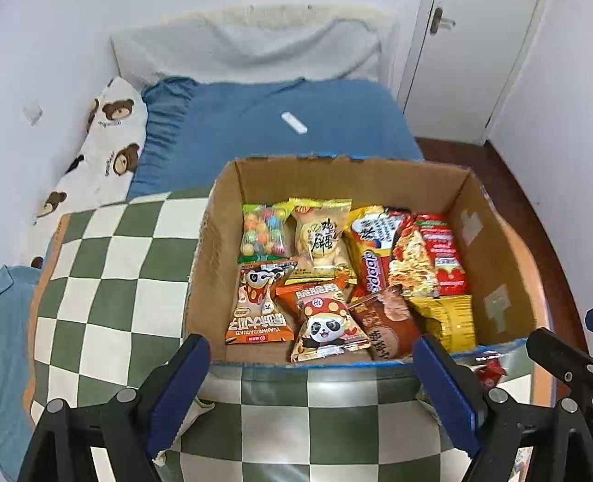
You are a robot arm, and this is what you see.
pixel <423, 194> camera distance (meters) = 0.378
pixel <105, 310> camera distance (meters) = 0.322
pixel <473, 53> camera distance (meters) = 1.226
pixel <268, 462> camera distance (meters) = 0.246
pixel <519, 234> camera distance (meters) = 1.387
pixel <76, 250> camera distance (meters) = 0.381
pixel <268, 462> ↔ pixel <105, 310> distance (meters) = 0.288
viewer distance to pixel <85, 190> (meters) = 0.845
